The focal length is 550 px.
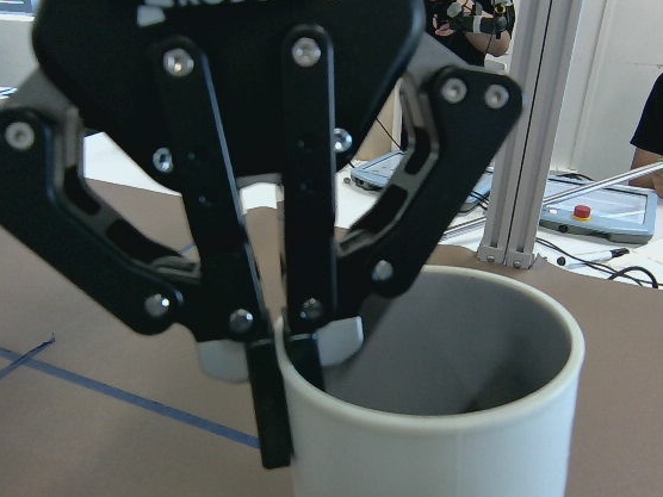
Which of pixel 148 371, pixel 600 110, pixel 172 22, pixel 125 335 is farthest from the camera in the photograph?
pixel 600 110

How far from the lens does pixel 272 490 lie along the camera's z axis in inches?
15.78

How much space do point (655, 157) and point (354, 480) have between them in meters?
1.552

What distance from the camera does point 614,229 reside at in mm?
983

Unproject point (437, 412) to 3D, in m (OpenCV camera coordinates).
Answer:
(0.036, 0.056, 0.186)

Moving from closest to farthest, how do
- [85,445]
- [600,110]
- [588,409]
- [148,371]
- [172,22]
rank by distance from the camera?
[172,22] < [85,445] < [588,409] < [148,371] < [600,110]

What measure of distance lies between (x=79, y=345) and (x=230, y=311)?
18.90 inches

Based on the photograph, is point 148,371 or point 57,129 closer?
point 57,129

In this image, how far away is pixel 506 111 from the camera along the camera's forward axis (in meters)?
0.127

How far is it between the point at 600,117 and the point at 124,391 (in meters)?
2.343

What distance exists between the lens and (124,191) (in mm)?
912

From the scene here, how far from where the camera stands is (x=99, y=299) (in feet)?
0.418

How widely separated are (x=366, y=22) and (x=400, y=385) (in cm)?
11.4

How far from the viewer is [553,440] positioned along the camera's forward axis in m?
0.125

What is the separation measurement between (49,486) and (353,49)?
41.1 cm

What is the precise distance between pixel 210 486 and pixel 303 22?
37.2cm

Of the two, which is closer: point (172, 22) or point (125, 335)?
point (172, 22)

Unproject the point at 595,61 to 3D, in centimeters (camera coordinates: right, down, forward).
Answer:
(108.1, -76.7, 222.4)

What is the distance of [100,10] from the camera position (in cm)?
10.9

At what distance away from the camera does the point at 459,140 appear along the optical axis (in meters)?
0.129

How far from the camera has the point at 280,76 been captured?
11.4 cm

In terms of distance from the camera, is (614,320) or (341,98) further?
(614,320)

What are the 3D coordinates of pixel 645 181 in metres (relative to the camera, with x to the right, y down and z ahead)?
(0.716, -0.152, 1.239)
